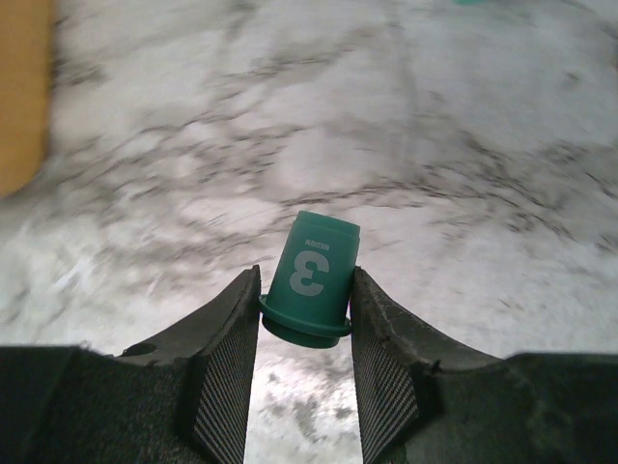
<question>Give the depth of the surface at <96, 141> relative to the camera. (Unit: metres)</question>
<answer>Around 0.282 m.</answer>
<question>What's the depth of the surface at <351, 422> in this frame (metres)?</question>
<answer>Looks like 0.267 m.</answer>
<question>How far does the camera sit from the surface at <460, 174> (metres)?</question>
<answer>That's 0.246 m.</answer>
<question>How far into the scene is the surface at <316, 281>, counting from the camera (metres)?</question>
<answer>0.127 m.</answer>
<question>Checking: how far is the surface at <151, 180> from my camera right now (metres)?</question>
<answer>Estimated at 0.277 m.</answer>
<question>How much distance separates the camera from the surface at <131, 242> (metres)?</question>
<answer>Approximately 0.282 m.</answer>
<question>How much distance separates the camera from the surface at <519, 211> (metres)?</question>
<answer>Somewhere near 0.242 m.</answer>
